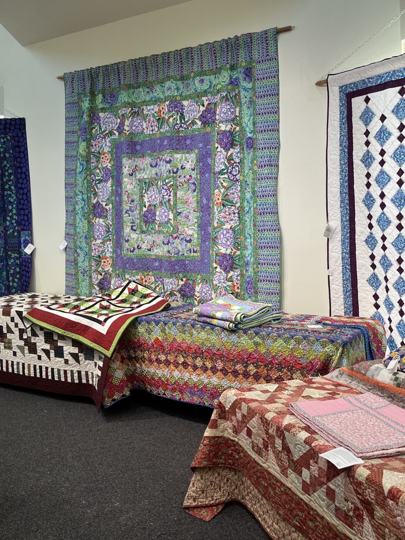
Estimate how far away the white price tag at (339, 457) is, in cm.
137.1
